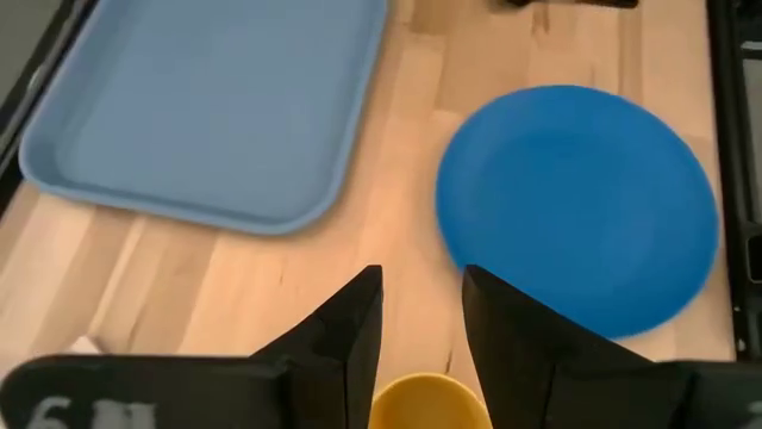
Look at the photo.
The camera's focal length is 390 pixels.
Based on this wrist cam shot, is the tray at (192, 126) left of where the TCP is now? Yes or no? Yes.
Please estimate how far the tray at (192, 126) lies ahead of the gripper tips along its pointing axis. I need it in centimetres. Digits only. 34.4
